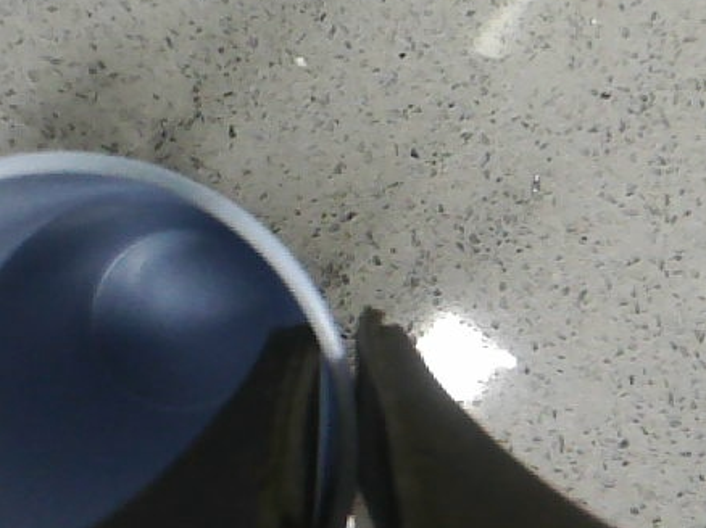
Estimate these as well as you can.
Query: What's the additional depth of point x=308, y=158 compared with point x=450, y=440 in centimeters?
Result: about 13.7 centimeters
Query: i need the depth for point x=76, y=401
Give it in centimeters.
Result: about 18.1 centimeters
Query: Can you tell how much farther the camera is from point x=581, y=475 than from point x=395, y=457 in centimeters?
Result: about 15.0 centimeters
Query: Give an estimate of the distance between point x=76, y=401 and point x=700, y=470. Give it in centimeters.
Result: about 17.4 centimeters
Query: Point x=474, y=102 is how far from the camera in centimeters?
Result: about 23.1 centimeters
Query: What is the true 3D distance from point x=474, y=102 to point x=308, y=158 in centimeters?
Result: about 5.2 centimeters
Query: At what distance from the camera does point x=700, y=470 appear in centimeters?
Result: about 23.8 centimeters
